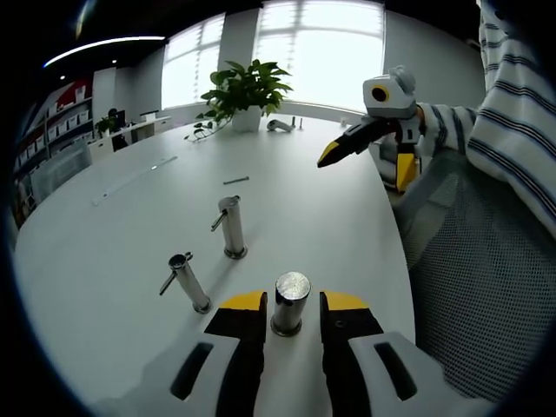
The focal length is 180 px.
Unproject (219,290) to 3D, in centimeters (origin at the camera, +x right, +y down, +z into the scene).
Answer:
(-6.7, 7.4, 15.3)

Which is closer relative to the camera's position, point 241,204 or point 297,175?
point 241,204

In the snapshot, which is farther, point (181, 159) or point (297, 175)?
point (181, 159)

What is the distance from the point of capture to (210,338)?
0.055 m

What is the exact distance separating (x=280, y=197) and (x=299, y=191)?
0.042 meters

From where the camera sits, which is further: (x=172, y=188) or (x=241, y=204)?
(x=172, y=188)

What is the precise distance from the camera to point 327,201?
1.003 ft

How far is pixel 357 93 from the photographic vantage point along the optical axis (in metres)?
1.847

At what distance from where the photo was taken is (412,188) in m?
0.281

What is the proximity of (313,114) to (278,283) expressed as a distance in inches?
94.73

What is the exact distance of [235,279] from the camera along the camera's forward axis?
167 millimetres

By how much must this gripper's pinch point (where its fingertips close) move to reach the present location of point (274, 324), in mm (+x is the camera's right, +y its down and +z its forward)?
(-15, 29, 9)

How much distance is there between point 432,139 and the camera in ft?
0.720

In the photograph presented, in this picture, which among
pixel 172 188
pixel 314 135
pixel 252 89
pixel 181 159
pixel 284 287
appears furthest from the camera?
pixel 314 135

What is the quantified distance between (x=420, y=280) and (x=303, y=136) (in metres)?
0.719

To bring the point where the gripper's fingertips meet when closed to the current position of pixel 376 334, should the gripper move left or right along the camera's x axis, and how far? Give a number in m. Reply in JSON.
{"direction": "right", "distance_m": 0.034}

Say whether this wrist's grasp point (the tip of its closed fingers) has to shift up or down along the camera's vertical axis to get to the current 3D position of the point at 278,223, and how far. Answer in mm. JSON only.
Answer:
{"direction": "up", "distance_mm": 43}

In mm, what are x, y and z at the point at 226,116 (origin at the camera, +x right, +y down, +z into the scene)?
(-265, -396, 654)

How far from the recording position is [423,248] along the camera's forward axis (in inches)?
9.11

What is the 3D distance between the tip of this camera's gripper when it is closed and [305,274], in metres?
0.067

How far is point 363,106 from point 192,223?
241.6 centimetres

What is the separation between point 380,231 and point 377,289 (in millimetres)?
108

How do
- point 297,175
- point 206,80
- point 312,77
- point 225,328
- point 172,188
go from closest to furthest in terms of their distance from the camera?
point 225,328
point 172,188
point 297,175
point 312,77
point 206,80

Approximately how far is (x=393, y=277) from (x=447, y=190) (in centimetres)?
17.9

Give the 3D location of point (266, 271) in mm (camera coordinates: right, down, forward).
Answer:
(-24, 60, 180)

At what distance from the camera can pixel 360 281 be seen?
6.91 inches

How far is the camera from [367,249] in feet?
0.711
